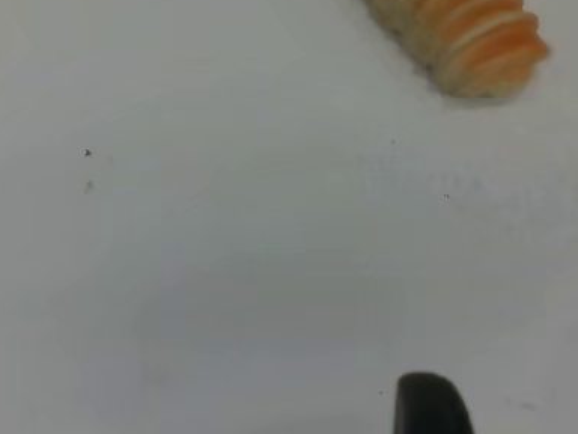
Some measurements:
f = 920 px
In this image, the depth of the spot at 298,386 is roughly 43.1 cm.
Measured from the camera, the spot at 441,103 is 50.3 cm away.
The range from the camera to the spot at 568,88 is 50.6 cm.
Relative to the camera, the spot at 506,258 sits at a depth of 46.0 cm.
